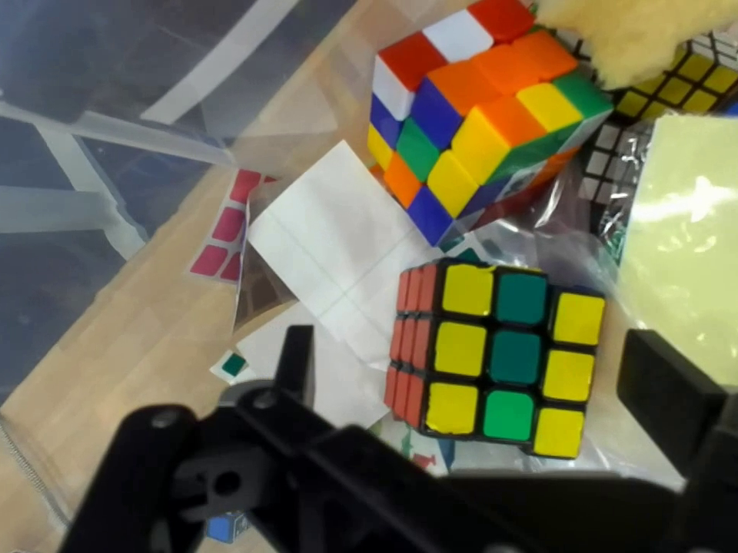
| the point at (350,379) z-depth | 224mm |
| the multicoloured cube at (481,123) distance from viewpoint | 169mm |
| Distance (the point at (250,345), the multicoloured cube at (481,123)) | 118mm |
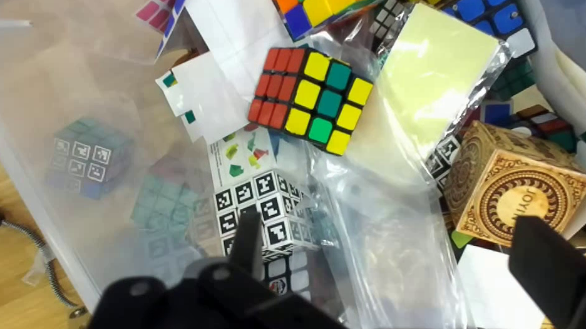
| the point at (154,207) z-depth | 302mm |
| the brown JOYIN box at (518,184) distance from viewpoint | 254mm |
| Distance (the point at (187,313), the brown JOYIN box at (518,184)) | 211mm |
